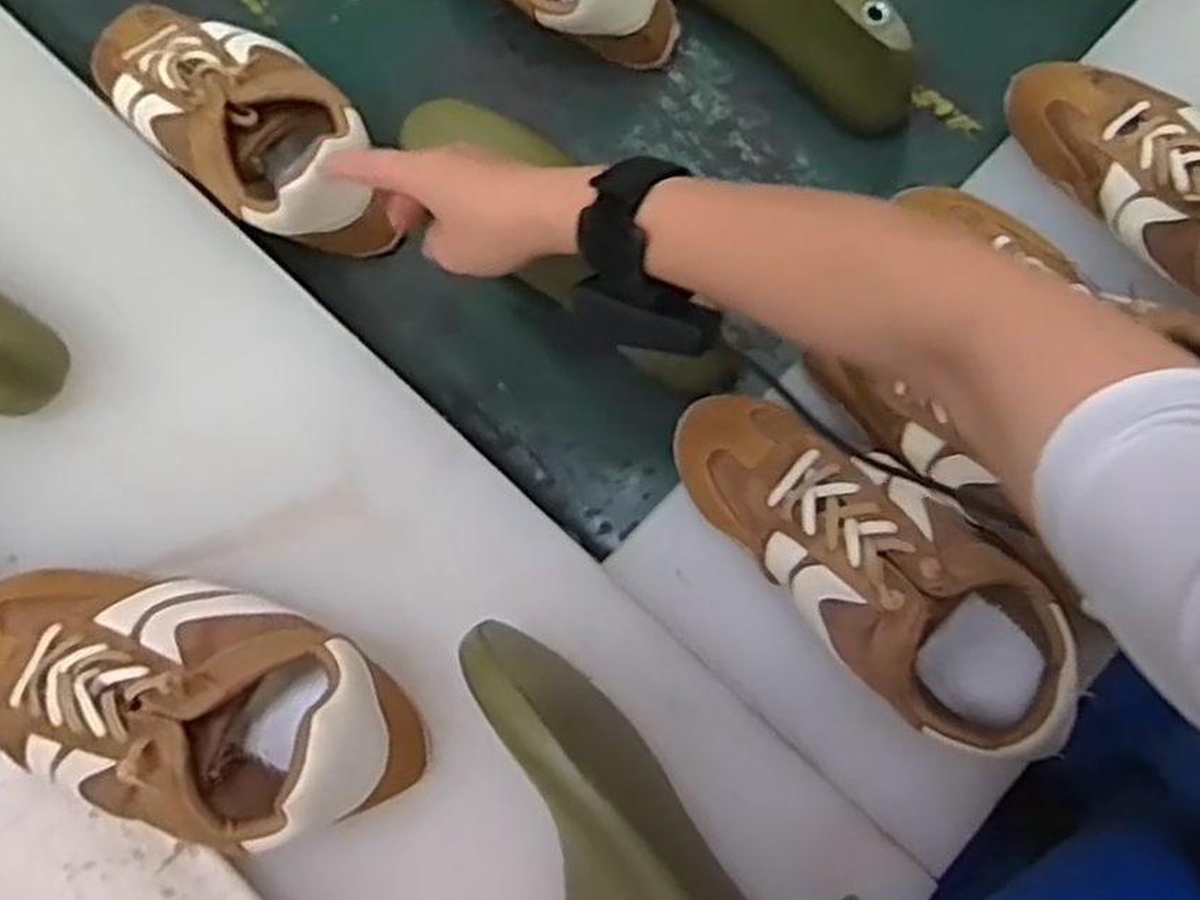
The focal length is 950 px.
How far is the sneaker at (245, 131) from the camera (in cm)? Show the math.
Edges: (119, 13), (395, 247)
Physical size across the view ≈ 22.9 cm
Apparent size = √((395 − 119)² + (247 − 13)²) = 362 px
Depth = focal length × physical size / apparent size = 950 × 22.9 / 362 = 60.1 cm
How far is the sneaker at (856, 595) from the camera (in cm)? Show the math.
Edges: (690, 406), (1068, 736)
Physical size across the view ≈ 26.4 cm
Apparent size = √((1068 − 690)² + (736 − 406)²) = 502 px
Depth = focal length × physical size / apparent size = 950 × 26.4 / 502 = 50.0 cm
